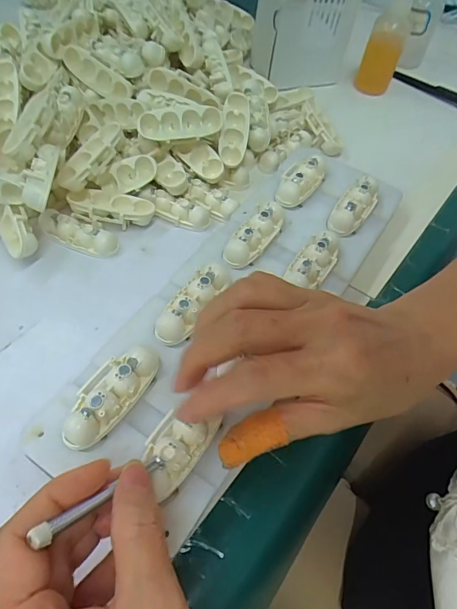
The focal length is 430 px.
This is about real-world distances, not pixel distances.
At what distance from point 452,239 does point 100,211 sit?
0.29 meters

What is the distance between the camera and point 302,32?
0.42 m

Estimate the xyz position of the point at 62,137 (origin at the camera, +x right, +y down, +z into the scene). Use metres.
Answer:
(-0.126, -0.127, 0.323)

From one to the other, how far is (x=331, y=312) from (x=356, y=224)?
0.15 meters

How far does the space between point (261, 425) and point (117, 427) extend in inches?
3.09

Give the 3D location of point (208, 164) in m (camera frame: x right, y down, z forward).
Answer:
(-0.016, -0.113, 0.342)

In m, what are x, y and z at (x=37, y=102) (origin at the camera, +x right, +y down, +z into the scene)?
(-0.137, -0.145, 0.305)

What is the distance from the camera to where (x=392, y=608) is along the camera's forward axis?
1.085ft

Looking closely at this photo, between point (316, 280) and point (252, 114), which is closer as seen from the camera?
point (316, 280)

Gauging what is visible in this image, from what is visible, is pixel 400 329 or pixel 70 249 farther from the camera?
pixel 70 249

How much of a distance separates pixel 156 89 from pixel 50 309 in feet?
0.66

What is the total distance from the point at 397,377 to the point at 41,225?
263 mm

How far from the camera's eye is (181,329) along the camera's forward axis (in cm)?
25.2

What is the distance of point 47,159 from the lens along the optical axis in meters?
0.29

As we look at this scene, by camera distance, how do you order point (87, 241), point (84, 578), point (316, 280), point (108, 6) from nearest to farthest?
1. point (84, 578)
2. point (316, 280)
3. point (87, 241)
4. point (108, 6)

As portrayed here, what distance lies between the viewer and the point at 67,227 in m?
0.31

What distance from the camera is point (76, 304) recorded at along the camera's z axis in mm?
288

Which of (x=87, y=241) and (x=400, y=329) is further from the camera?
(x=87, y=241)

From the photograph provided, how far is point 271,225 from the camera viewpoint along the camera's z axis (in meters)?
0.30

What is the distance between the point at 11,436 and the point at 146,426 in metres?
0.08

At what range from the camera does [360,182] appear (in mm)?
334

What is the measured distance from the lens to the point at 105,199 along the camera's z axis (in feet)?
1.06

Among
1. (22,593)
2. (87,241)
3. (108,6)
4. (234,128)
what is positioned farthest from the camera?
(108,6)
